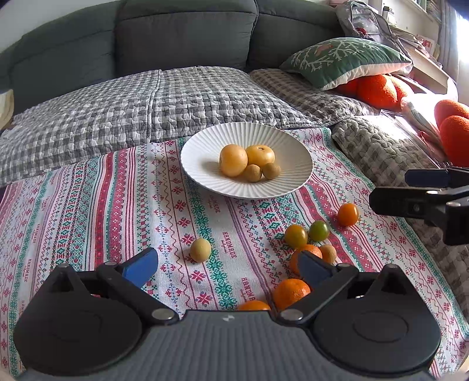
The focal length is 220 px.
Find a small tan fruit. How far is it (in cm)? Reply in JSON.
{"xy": [253, 173], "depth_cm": 32.9}
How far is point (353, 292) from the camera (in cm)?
7.9
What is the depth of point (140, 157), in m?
0.38
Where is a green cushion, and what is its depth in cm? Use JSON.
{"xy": [333, 62], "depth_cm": 47.5}
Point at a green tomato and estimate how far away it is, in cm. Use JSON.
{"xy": [318, 229], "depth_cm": 26.3}
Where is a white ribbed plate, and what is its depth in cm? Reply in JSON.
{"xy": [201, 151], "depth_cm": 36.4}
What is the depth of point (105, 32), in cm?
60.9
